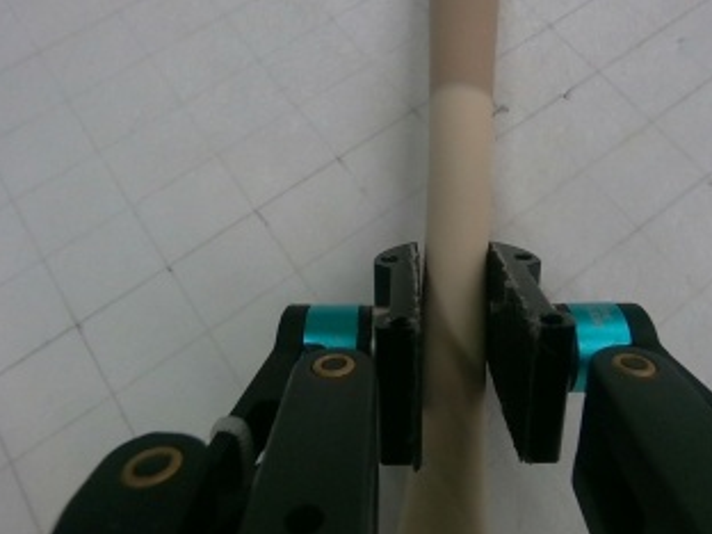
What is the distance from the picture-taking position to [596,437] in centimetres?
6.2

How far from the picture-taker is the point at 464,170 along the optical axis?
0.09 metres

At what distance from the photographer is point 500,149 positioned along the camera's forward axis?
121 millimetres

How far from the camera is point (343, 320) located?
0.251 ft

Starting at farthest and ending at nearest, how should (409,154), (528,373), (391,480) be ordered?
(409,154) > (391,480) > (528,373)

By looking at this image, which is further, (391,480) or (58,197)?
(58,197)

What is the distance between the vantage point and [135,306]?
119mm

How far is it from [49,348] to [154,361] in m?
0.03

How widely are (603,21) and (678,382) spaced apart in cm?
11.4

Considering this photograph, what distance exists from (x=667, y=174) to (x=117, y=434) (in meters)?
0.14

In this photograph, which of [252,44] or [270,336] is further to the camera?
[252,44]

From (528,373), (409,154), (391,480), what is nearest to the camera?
(528,373)

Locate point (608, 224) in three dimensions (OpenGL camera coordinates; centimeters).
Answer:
(5.9, 1.0, -11.2)

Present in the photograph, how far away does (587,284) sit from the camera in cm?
10.8

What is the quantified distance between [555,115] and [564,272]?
43 mm

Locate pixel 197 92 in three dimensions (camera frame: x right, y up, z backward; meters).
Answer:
(-0.042, 0.047, -0.137)

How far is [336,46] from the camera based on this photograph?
0.450 ft

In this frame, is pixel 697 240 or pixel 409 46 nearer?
pixel 697 240

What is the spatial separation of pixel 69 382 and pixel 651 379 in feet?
0.38

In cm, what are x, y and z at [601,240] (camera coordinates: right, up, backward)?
(5.7, 0.6, -11.1)

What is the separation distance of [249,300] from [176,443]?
62 millimetres

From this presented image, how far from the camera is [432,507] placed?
80mm

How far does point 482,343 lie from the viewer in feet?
0.29
